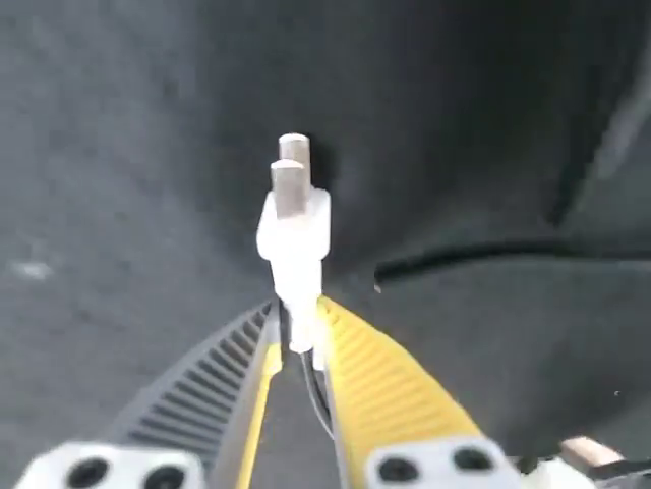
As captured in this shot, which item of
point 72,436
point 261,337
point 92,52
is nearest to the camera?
point 92,52

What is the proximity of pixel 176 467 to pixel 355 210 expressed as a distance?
66mm

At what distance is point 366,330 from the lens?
0.109 metres

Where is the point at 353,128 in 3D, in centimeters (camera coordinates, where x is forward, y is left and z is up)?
(9.7, -0.8, 2.3)

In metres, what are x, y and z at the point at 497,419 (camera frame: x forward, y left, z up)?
(0.196, -0.077, -0.076)

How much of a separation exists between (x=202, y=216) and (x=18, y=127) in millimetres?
39

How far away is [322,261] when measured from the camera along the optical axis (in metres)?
0.121

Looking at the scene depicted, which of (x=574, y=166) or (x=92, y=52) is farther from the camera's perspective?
(x=574, y=166)

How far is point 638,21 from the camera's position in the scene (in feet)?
0.301

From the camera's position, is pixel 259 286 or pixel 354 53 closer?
pixel 354 53

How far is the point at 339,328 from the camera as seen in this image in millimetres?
111

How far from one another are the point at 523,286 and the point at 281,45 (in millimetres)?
103

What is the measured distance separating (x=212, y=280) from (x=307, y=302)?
0.025 m

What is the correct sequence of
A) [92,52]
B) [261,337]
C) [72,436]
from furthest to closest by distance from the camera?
[72,436] > [261,337] > [92,52]

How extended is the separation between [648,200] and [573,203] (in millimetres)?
23

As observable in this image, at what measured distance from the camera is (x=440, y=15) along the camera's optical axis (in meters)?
0.085

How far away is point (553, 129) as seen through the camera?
10.6 cm

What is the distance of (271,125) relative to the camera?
94mm

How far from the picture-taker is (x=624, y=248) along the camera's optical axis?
137mm

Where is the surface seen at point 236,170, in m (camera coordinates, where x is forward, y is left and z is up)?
(0.100, 0.017, 0.015)

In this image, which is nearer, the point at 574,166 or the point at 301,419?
the point at 574,166

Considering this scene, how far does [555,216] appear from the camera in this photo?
124mm

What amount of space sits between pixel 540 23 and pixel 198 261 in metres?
0.089
